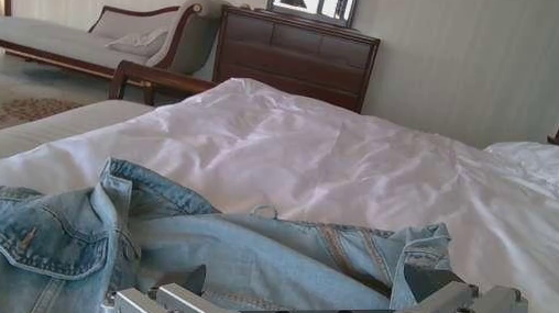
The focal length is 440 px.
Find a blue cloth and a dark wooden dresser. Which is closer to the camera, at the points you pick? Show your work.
Blue cloth: pixel (24, 261), depth ≈ 39.4 cm
Dark wooden dresser: pixel (300, 57), depth ≈ 312.2 cm
Compare the depths: 39.4 < 312.2
Closer to the camera: blue cloth
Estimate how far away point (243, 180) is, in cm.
81.1
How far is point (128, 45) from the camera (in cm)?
310.6
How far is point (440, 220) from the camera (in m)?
0.831
